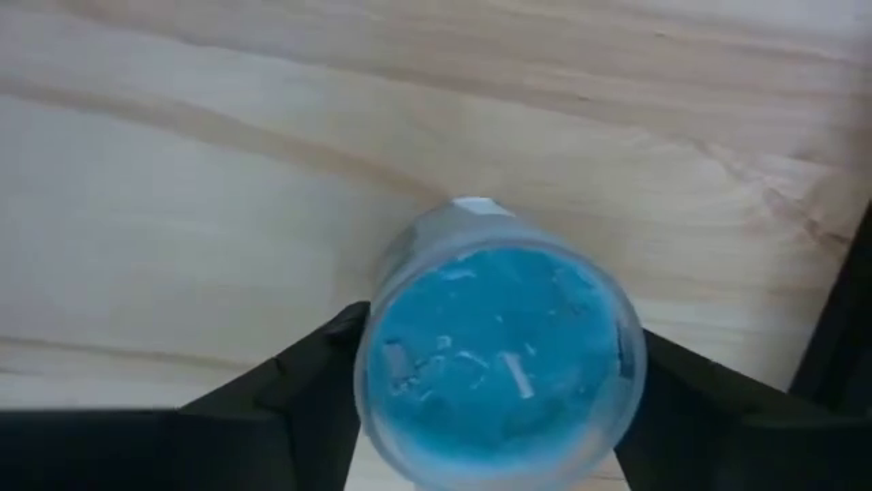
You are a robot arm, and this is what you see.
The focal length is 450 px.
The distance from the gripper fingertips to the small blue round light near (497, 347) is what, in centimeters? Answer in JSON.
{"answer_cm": 3.2}
